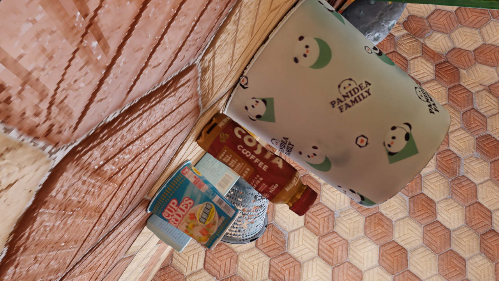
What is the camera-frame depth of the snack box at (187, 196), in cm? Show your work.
Edge pixels: (225, 164), (166, 243)
Physical span parallel to the image plane ≈ 17.3 cm
Span in the image = sqrt((225 - 166)^2 + (243 - 164)^2) = 99 px
Focal length ≈ 360 px
Depth = focal length * physical span / span in the image = 360 * 17.3 / 99 = 62.9 cm
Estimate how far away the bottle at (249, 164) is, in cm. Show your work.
Edge pixels: (205, 124), (310, 206)
Physical span parallel to the image plane ≈ 18.2 cm
Span in the image = sqrt((310 - 205)^2 + (206 - 124)^2) = 133 px
Depth = focal length * physical span / span in the image = 360 * 18.2 / 133 = 49.3 cm
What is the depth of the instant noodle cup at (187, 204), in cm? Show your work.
Edge pixels: (162, 184), (224, 234)
Physical span parallel to the image plane ≈ 11.7 cm
Span in the image = sqrt((224 - 162)^2 + (234 - 184)^2) = 80 px
Depth = focal length * physical span / span in the image = 360 * 11.7 / 80 = 52.6 cm
